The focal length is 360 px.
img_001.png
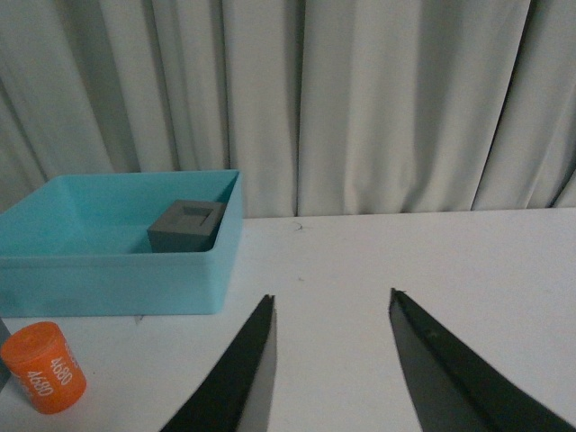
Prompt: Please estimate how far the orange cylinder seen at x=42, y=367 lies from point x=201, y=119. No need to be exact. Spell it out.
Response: thirty-eight centimetres

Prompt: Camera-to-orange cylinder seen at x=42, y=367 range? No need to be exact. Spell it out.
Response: thirty-two centimetres

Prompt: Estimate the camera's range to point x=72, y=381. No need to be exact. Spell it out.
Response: thirty-five centimetres

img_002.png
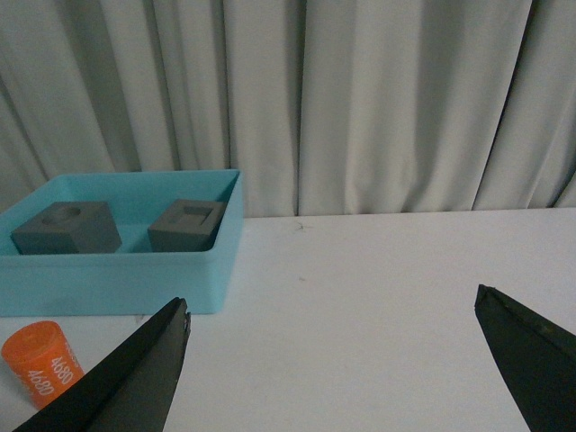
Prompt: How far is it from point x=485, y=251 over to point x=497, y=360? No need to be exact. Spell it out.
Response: fifty-three centimetres

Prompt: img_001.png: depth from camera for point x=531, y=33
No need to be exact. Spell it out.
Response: fifty centimetres

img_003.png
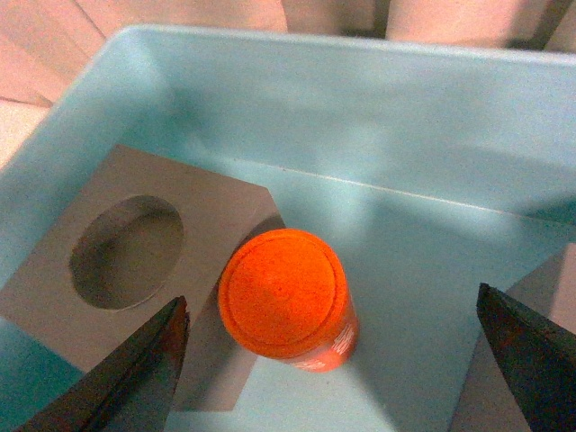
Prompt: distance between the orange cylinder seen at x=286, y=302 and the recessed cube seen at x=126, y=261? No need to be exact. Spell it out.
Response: eight centimetres

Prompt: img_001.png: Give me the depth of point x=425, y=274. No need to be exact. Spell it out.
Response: fifty-two centimetres

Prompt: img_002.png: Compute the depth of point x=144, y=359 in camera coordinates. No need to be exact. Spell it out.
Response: eight centimetres

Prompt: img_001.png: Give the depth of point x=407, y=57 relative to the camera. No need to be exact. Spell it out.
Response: fifty-two centimetres

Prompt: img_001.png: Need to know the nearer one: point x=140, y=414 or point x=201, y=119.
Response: point x=140, y=414

